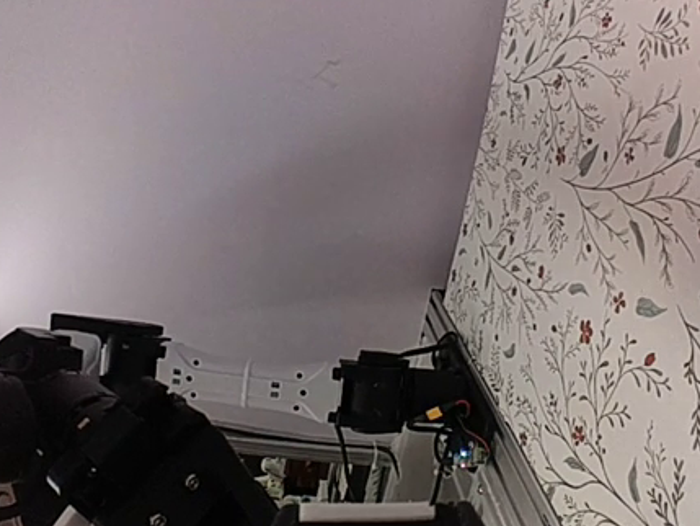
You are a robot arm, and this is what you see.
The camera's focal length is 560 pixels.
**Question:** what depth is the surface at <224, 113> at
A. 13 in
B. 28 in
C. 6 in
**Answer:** B

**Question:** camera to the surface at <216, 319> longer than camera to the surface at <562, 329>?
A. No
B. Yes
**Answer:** B

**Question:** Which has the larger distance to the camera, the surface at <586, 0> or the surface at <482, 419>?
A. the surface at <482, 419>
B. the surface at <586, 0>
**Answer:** A

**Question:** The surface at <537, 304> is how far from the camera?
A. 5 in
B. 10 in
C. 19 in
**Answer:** C

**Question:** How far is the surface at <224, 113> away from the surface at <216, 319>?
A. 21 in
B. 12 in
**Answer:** B

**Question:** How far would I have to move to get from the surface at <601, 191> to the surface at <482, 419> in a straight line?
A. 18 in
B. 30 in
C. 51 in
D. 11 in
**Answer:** D

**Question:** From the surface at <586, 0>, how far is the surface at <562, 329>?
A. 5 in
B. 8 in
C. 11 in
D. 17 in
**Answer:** C

